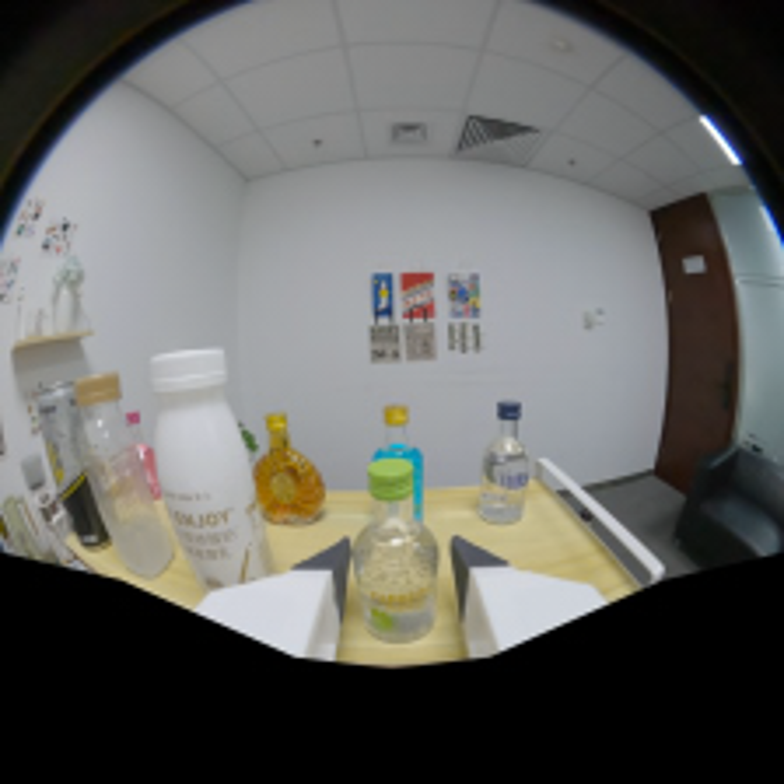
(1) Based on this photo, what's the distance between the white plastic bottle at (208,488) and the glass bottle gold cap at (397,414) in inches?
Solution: Looks like 5.5 inches.
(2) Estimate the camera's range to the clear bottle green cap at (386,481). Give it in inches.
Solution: Close to 4.4 inches.
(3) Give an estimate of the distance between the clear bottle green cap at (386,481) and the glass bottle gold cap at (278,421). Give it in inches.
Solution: roughly 5.6 inches
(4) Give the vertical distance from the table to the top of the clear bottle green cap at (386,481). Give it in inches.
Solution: It reaches 3.9 inches.
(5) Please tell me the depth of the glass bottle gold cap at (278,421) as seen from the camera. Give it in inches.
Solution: 8.9 inches.
